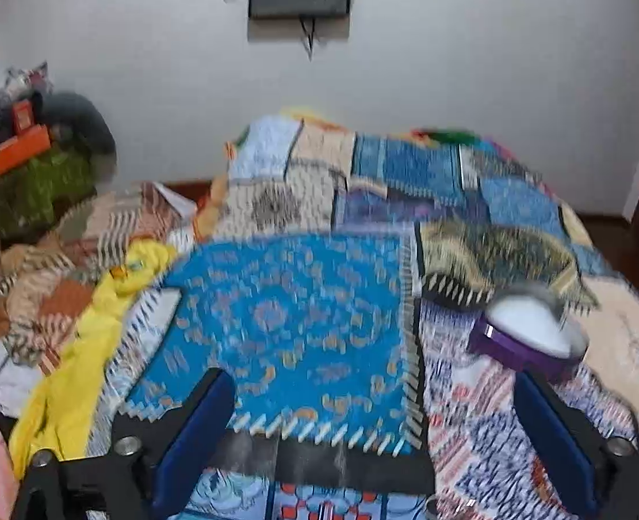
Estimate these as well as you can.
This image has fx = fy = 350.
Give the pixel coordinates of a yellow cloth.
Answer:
(85, 340)
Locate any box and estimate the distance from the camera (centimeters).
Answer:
(528, 335), 25 centimetres
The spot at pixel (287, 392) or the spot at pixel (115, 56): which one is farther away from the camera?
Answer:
spot at pixel (115, 56)
